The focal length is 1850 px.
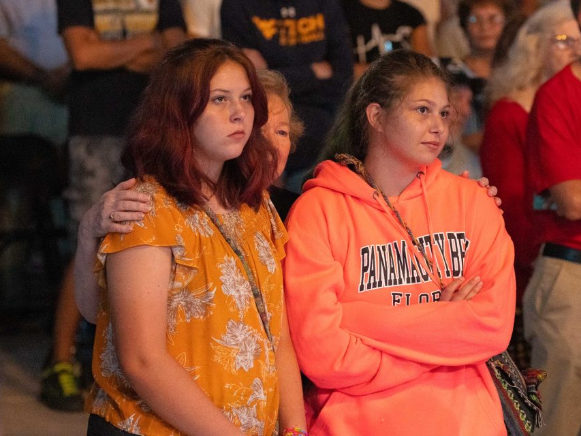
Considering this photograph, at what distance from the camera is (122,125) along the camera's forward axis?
795cm

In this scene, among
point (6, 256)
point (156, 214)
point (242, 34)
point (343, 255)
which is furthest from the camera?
point (6, 256)

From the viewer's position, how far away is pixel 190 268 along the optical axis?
4.05 m

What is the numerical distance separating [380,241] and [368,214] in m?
0.10

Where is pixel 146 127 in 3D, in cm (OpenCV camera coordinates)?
(-32, -20, 415)

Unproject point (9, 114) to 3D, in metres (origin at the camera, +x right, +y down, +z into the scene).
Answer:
(-1.44, -0.53, 9.52)

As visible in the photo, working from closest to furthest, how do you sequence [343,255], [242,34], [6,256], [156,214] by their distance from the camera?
[156,214] → [343,255] → [242,34] → [6,256]

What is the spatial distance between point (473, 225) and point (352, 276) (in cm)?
40

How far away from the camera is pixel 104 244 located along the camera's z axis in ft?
13.0

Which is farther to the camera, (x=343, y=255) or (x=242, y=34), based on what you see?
(x=242, y=34)

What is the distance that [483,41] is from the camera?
9.72 meters

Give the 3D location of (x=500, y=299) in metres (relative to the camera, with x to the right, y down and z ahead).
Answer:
(0.54, 0.21, 4.74)

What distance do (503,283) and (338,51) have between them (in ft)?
10.7

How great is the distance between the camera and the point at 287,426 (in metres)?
4.49

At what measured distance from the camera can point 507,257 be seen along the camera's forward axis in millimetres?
4966

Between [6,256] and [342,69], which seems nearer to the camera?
[342,69]

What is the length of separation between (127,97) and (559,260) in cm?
232

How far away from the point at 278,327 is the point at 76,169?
3585 millimetres

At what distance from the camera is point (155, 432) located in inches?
159

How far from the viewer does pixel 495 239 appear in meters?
4.98

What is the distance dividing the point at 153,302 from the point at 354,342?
33.1 inches

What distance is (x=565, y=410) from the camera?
6460mm

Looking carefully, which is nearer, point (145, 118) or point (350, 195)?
point (145, 118)
